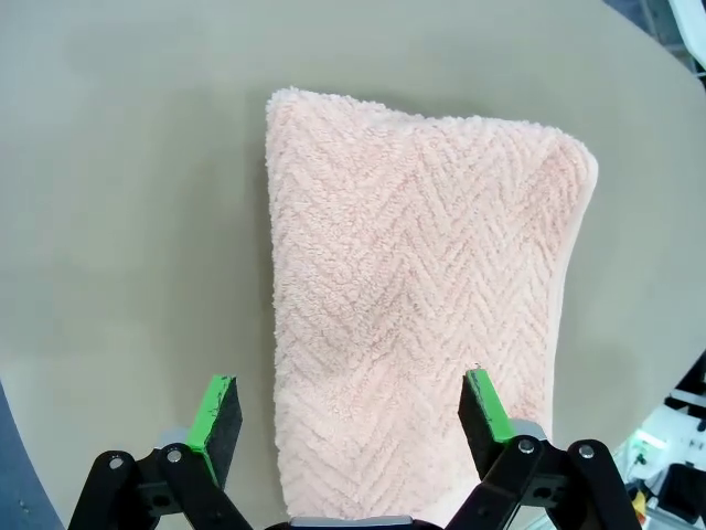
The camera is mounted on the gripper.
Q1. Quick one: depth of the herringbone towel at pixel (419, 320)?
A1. 8.3 inches

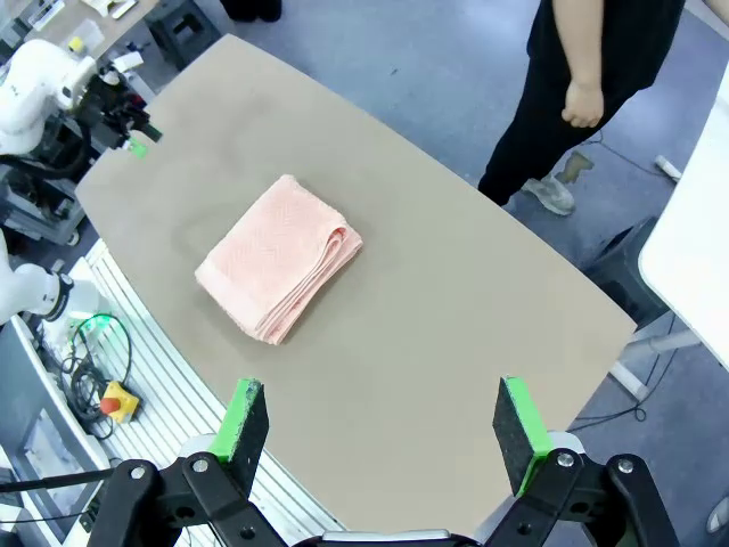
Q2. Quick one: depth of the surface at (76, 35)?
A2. 51.7 inches

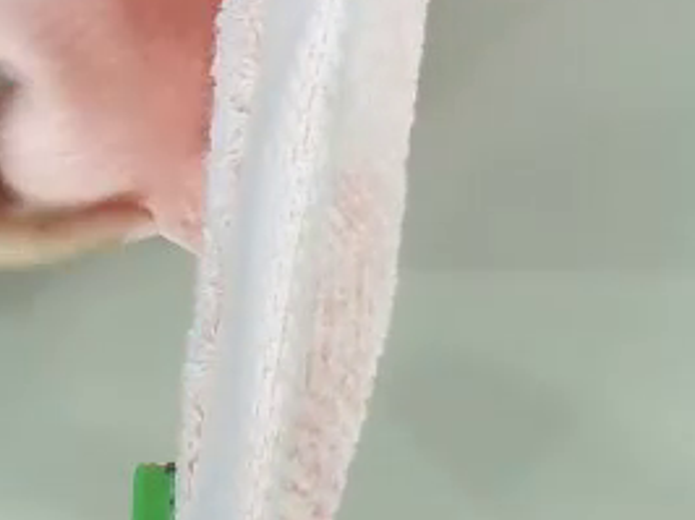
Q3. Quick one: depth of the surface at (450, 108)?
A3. 19.8 inches

